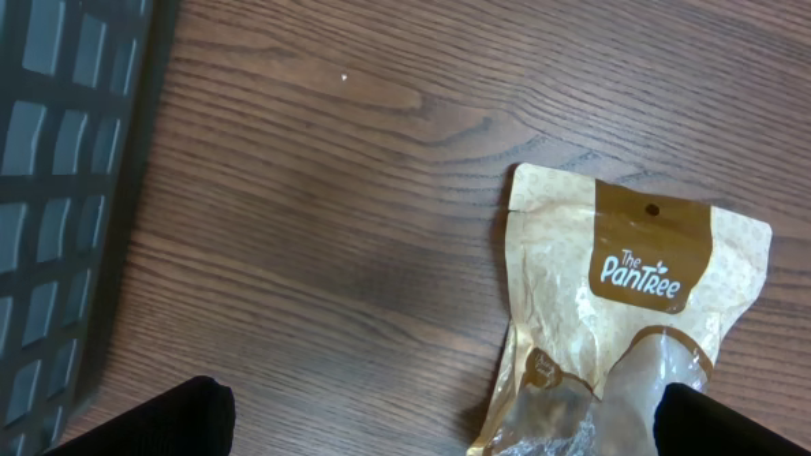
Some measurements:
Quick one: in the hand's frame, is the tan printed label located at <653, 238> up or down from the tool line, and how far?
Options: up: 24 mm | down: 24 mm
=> down: 24 mm
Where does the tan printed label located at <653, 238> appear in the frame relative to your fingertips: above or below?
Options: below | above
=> above
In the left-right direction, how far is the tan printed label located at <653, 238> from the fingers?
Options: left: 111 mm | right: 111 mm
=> right: 111 mm
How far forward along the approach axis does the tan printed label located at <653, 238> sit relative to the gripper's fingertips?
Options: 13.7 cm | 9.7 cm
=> 13.7 cm
